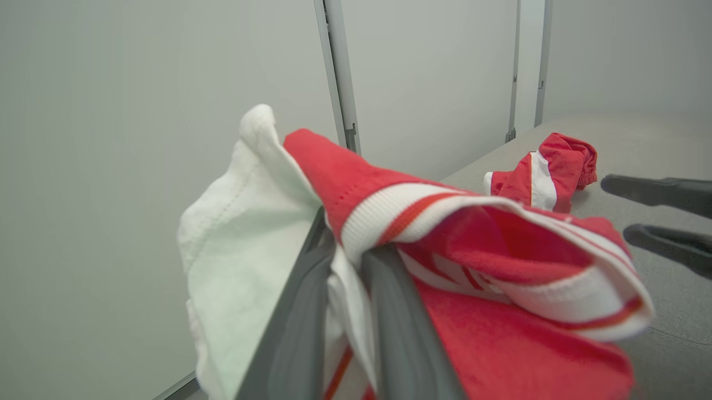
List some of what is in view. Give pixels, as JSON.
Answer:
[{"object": "bunched fabric", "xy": [489, 244]}]

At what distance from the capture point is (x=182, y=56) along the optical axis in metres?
0.483

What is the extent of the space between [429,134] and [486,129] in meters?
0.460

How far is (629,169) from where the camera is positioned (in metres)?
0.547

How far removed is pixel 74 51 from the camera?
388mm

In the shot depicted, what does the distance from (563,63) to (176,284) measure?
5.183 ft

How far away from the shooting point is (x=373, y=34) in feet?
2.445

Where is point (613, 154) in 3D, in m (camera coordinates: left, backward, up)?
(-0.613, -0.628, 0.087)

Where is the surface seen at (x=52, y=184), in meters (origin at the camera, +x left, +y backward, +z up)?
(0.481, -0.405, 0.011)

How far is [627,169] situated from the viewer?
0.549 m

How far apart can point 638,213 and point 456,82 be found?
2.543ft

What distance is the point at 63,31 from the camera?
0.374m

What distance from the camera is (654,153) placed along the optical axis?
0.602m

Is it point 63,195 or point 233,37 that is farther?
point 233,37

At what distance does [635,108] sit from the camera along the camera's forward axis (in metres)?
1.006

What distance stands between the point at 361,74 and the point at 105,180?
0.619 meters

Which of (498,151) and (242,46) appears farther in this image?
(498,151)

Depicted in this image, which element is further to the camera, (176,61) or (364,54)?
(364,54)
